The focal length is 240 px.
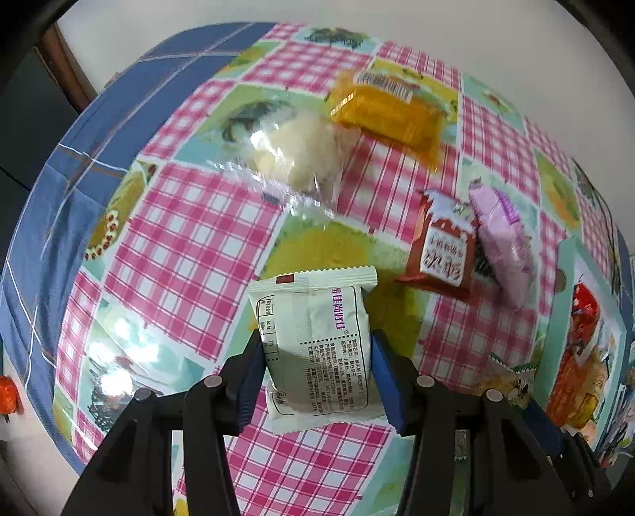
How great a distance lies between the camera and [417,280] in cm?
13.6

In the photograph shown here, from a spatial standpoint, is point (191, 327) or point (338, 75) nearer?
point (191, 327)

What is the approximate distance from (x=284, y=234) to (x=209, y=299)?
0.07m

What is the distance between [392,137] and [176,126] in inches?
8.16

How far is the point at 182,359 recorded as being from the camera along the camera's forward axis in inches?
5.42

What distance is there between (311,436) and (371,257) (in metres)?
0.12

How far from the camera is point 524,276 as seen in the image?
121 mm

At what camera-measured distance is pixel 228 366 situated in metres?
0.09

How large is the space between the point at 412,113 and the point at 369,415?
203 mm

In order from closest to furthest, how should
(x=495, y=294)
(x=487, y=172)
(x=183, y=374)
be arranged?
(x=183, y=374)
(x=495, y=294)
(x=487, y=172)

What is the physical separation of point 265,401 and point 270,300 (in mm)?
71

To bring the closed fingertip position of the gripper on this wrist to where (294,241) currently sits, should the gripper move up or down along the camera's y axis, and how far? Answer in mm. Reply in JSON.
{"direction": "up", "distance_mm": 56}

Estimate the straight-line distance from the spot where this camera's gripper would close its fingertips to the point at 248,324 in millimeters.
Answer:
45

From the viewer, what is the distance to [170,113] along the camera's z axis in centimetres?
18.8

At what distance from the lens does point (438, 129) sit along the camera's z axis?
15.8 cm

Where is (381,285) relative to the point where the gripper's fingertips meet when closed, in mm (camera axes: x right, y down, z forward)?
(43, -27, 26)

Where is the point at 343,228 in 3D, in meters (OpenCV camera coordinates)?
(0.019, -0.030, 0.164)

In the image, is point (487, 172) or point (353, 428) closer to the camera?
point (353, 428)

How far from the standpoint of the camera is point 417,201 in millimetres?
173

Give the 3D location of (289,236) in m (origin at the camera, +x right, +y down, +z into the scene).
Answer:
(-0.018, -0.024, 0.161)

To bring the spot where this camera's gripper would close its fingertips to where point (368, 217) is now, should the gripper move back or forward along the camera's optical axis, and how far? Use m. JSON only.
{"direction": "forward", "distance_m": 0.036}

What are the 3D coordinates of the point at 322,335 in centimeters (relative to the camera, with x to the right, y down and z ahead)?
(0.2, 2.8, 10.7)

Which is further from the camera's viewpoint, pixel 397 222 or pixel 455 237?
pixel 397 222

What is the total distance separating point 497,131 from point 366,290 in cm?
28.3

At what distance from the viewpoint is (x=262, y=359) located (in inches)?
4.10

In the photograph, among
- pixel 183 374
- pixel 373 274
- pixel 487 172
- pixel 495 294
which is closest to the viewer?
pixel 373 274

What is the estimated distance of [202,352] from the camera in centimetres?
14.0
